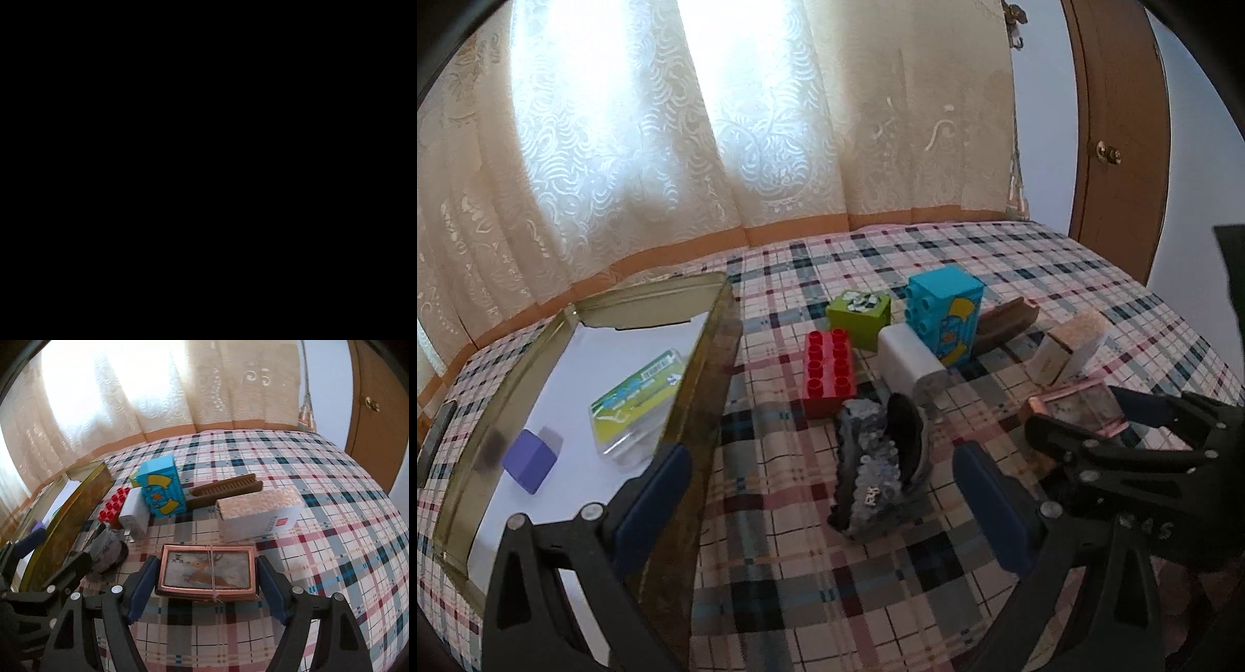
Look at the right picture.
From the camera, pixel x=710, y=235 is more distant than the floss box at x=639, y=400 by 0.23 meters.
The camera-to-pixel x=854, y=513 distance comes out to 0.12 meters.
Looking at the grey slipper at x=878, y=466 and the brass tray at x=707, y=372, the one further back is the brass tray.
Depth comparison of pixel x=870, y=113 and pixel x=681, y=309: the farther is pixel x=870, y=113.
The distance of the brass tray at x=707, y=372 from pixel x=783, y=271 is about 0.20 meters.
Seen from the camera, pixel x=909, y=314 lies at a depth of 0.19 meters.
